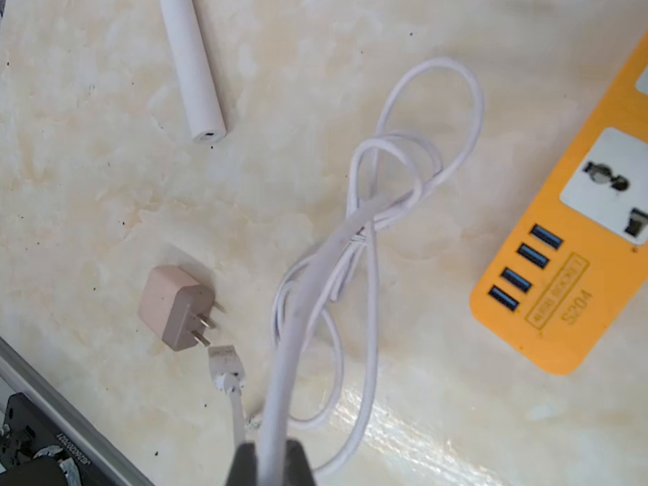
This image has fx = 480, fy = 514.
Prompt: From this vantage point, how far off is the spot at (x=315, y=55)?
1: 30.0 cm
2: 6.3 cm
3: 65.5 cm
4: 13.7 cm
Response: 1: 30.0 cm

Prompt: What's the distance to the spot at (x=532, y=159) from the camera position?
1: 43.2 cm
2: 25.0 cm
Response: 2: 25.0 cm

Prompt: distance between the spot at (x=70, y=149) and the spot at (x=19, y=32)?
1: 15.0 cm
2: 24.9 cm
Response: 1: 15.0 cm

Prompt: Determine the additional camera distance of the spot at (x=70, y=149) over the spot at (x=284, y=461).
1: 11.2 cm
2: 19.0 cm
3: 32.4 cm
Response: 3: 32.4 cm

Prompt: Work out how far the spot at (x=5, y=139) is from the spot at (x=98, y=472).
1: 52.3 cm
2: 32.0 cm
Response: 2: 32.0 cm

